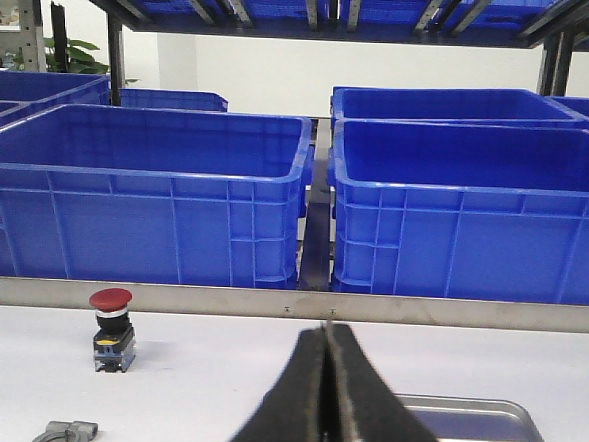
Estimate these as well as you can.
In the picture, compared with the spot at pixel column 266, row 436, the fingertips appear higher.
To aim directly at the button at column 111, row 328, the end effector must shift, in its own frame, down.
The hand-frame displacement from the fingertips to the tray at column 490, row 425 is 14 centimeters to the right, 24 centimeters down and 25 centimeters forward.
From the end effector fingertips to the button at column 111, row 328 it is 41 centimeters.
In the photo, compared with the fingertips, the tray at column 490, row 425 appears lower.
